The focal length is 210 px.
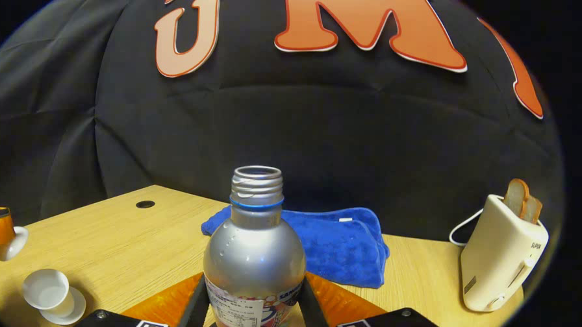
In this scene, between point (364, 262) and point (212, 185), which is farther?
point (212, 185)

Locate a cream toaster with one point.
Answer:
(497,253)

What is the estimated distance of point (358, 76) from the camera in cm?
30.4

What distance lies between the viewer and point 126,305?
133 mm

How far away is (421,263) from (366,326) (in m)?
0.330

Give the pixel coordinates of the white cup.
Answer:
(47, 290)

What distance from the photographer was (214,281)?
0.277 feet

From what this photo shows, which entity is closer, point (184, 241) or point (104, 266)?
point (104, 266)

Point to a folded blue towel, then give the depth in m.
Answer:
[328,243], 0.325 m

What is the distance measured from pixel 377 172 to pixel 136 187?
738 mm

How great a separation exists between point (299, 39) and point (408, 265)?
0.480 metres

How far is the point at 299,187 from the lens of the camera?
0.419 meters

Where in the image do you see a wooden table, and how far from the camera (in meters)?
(120, 241), 0.265 meters

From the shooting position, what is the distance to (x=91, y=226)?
0.918 ft

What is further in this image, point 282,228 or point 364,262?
point 364,262

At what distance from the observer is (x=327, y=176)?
15.40 inches

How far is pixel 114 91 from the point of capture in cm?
51.2

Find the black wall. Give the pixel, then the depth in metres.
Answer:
[250,117], 0.399 metres

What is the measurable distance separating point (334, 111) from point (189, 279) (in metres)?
0.334

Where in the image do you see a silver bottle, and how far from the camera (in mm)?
(254, 259), 85 mm

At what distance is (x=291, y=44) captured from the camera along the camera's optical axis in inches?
12.56

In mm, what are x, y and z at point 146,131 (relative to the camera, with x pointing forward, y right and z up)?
(514, -424, 125)

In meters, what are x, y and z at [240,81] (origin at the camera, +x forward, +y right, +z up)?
(0.378, -0.091, 0.188)
